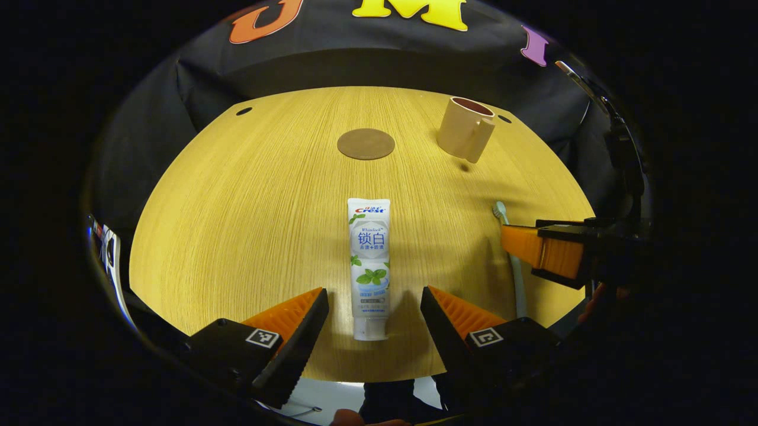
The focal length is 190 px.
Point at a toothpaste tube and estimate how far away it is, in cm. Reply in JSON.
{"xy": [369, 266], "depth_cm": 13.9}
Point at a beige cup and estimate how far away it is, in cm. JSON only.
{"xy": [465, 135], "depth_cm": 22.0}
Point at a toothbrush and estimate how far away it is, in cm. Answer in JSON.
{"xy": [518, 283], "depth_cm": 14.8}
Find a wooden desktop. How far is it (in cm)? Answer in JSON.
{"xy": [249, 195], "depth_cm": 19.2}
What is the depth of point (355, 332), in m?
0.12
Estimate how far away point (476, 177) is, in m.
0.24
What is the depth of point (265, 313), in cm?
8.8
